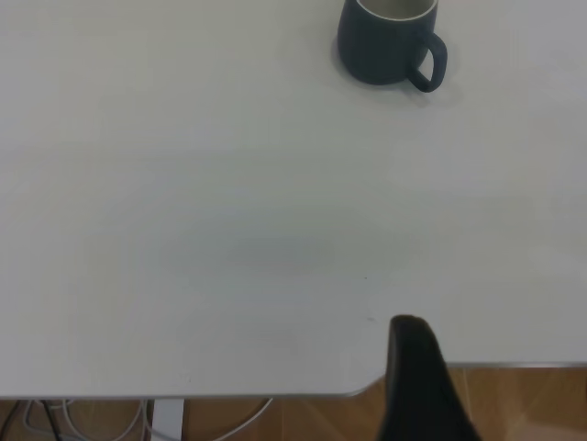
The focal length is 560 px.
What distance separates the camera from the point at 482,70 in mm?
610

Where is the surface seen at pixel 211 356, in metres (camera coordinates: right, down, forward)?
(-0.072, 0.105, 0.460)

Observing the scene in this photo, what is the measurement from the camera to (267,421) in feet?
4.440

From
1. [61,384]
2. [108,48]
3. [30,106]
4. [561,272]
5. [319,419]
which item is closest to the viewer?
[61,384]

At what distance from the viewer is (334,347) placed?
46.9 centimetres

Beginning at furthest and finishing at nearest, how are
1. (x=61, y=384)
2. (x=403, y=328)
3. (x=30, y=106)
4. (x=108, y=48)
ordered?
(x=108, y=48), (x=30, y=106), (x=61, y=384), (x=403, y=328)

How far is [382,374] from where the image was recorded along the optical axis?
46.2 centimetres

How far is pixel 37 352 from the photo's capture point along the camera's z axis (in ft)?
1.486

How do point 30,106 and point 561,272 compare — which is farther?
point 30,106

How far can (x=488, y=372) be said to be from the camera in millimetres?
1459

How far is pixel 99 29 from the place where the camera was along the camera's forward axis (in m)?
0.602

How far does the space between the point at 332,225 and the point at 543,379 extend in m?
1.182

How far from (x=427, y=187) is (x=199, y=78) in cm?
25.8

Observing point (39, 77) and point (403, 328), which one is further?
point (39, 77)

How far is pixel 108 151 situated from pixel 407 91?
0.308m

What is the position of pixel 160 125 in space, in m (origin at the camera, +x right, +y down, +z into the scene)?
(-0.136, -0.100, 0.555)

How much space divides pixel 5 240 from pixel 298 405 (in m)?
1.009

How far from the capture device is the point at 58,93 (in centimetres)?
56.3

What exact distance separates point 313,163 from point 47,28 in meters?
0.320

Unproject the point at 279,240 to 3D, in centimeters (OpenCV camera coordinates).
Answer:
(-1.9, 1.2, 50.8)

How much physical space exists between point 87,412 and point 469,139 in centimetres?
122.0

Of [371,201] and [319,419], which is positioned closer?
[371,201]

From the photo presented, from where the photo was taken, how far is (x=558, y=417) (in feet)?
4.660
